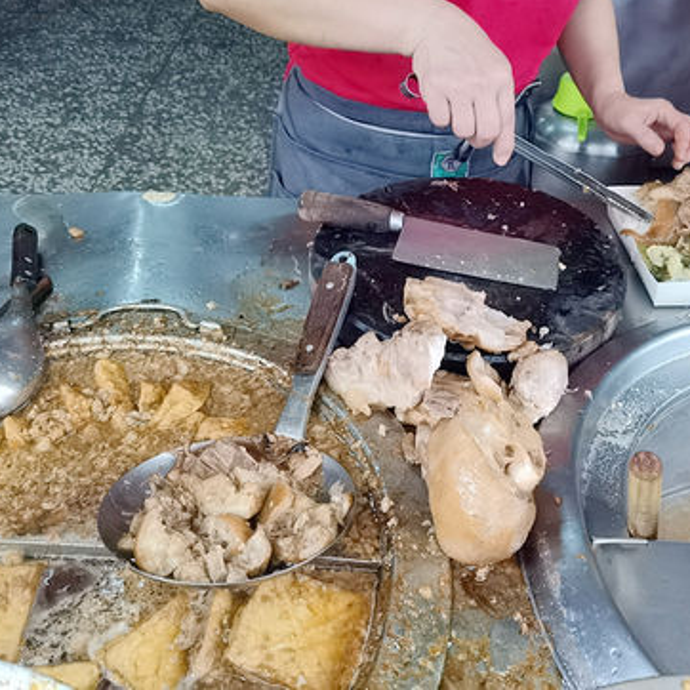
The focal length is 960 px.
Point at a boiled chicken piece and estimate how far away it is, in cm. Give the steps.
Pixel: (483, 479)
Endpoints: (477, 563), (488, 399)
Size in the image = sqrt((488 - 477)**2 + (563 - 399)**2) = 164 px
Actual size ~ 13.1 cm
Depth = focal length * actual size / size in the image = 960 * 13.1 / 164 = 76.7 cm
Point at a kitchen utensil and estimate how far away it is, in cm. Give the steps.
Pixel: (262, 446)
Endpoints: (132, 565), (353, 256)
Size in the image = sqrt((353 - 132)**2 + (565 - 256)**2) = 380 px
Actual size ~ 34.5 cm
Depth = focal length * actual size / size in the image = 960 * 34.5 / 380 = 87.2 cm
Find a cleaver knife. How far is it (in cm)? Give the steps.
Pixel: (441, 243)
Endpoints: (298, 201), (559, 275)
Size in the image = sqrt((559 - 298)**2 + (275 - 201)**2) = 271 px
Actual size ~ 29.1 cm
Depth = focal length * actual size / size in the image = 960 * 29.1 / 271 = 103.1 cm
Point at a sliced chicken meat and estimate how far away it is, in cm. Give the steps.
Pixel: (464, 315)
Endpoints: (405, 286), (523, 342)
Size in the image = sqrt((523 - 405)**2 + (342 - 286)**2) = 131 px
Actual size ~ 12.6 cm
Depth = focal length * actual size / size in the image = 960 * 12.6 / 131 = 92.3 cm
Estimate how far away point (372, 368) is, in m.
0.870
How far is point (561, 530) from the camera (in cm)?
81.3
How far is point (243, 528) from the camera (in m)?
0.762
